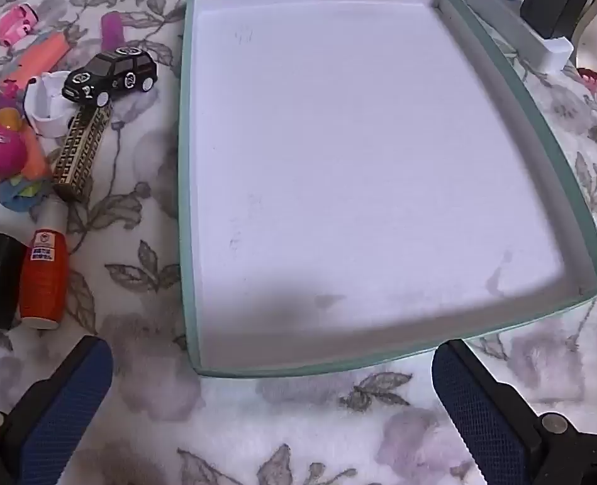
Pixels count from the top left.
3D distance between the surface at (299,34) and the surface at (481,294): 228 mm
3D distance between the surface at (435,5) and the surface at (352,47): 124 mm
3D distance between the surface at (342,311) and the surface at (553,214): 160 mm
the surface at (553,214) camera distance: 217 mm
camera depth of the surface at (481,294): 195 mm
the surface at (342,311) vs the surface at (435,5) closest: the surface at (342,311)
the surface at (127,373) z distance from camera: 172 mm
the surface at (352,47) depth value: 268 mm
